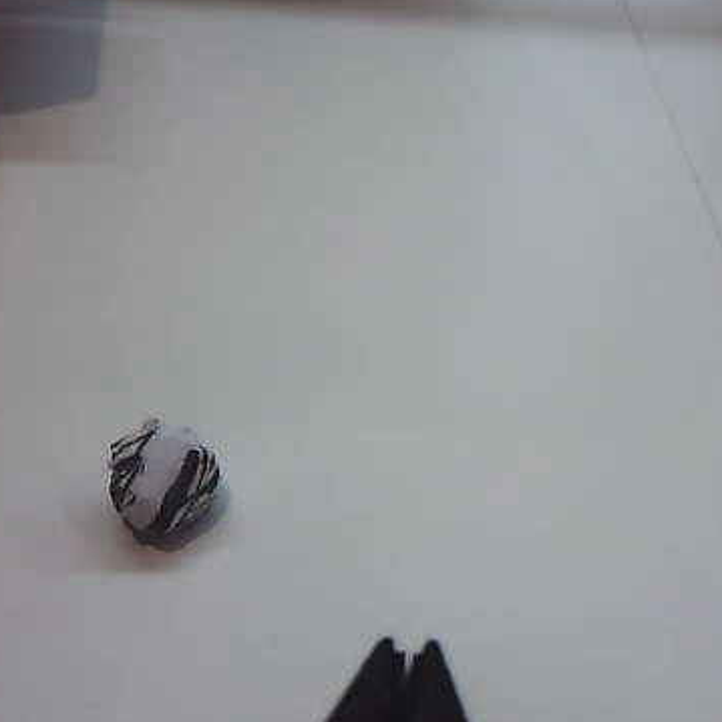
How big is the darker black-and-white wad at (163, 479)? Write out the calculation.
Real size ≈ 2.9 cm
Endpoints: (132, 435), (194, 524)
Apparent size = sqrt((194 - 132)^2 + (524 - 435)^2) = 108 px
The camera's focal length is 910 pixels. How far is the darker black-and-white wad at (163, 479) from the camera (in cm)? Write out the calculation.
Distance = focal length * real size / apparent size = 910 * 2.9 / 108 = 24.4 cm
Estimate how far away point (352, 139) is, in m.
0.446
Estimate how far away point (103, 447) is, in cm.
27.4
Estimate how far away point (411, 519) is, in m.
0.263
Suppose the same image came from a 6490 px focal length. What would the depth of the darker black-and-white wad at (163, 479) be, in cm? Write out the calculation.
Distance = focal length * real size / apparent size = 6490 * 2.9 / 108 = 174.3 cm
